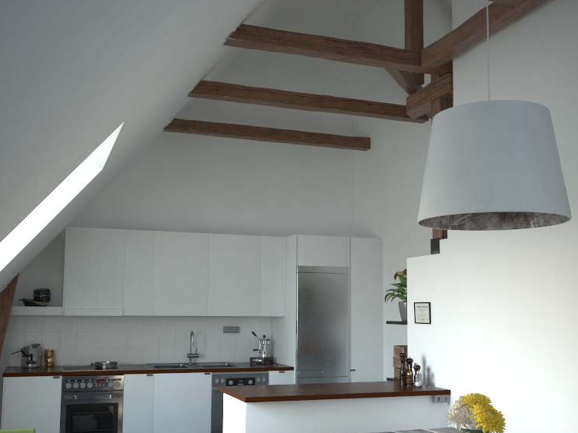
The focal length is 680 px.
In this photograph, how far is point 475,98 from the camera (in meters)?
5.25

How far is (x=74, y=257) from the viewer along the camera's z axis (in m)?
6.97

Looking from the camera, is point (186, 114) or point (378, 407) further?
point (186, 114)

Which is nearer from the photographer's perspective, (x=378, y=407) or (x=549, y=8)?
(x=549, y=8)

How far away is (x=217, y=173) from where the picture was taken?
810 cm

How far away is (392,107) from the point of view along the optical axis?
6.97m

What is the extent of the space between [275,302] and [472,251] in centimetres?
301

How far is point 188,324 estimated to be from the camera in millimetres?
7745

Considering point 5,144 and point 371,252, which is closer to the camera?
point 5,144

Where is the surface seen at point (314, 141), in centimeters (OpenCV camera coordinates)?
(30, -88, 809)

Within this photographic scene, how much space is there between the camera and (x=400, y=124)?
25.1 ft

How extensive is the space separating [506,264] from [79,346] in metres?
4.68

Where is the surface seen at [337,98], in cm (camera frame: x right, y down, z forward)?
(48, -116, 676)

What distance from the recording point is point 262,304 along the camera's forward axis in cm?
759

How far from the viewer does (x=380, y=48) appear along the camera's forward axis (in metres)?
5.45

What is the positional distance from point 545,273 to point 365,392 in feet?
5.23

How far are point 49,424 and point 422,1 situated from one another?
530cm

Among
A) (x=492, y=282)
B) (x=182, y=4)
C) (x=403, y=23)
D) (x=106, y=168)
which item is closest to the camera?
(x=182, y=4)

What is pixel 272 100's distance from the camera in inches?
257

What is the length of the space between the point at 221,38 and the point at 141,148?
105 inches

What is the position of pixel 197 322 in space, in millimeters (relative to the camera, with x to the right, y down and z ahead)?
(-1050, 1219, 7780)

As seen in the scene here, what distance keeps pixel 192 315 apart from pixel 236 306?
499mm

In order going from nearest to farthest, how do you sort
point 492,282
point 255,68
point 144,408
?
point 492,282 < point 144,408 < point 255,68
